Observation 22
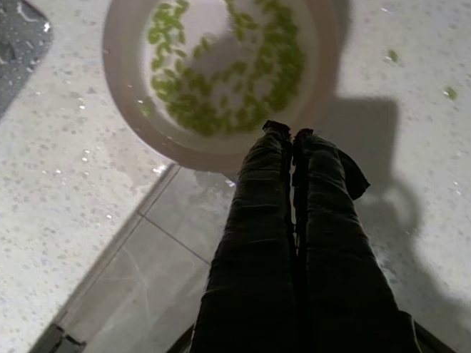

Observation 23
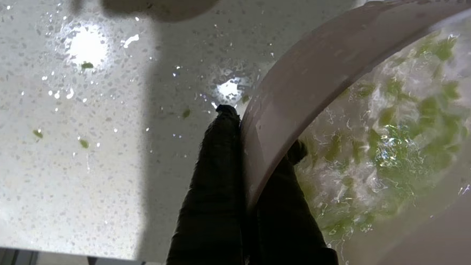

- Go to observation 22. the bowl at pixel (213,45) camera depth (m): 0.28
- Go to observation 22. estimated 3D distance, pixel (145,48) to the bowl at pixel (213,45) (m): 0.04
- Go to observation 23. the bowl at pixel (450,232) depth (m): 0.17
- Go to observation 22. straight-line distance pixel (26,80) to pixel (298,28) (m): 0.17
